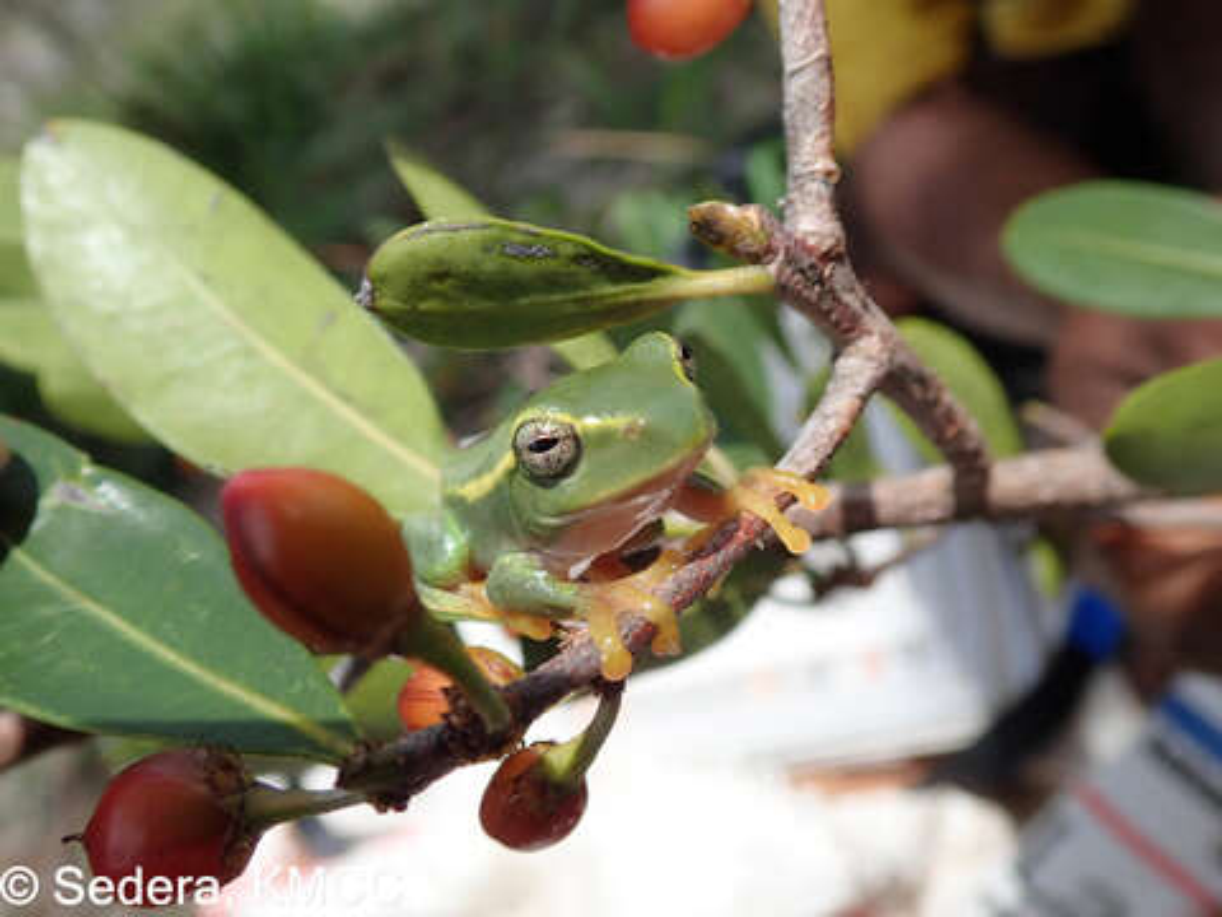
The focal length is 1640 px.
When the dark red fruit at (319, 559) and the green leaf at (217, 319) are compared by camera distance, the farther is the green leaf.
In this image, the depth of the spot at (235, 658) is roughly 100 millimeters.
The image puts the spot at (187, 368) at a depth of 115 millimeters.
